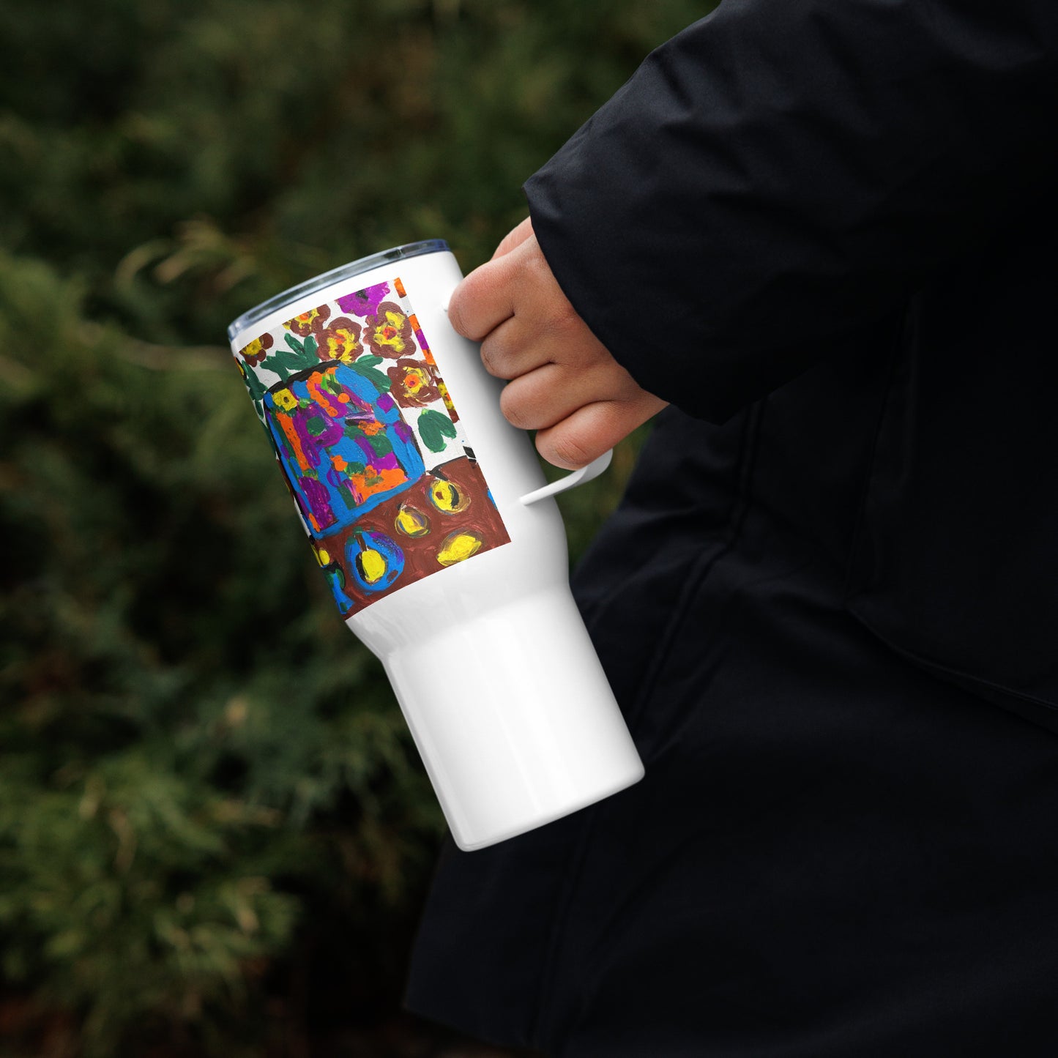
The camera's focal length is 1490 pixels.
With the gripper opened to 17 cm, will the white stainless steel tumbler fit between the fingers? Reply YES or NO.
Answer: YES
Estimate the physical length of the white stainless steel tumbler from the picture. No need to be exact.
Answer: ~20 cm
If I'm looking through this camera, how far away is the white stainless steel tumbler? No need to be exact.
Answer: ~50 cm
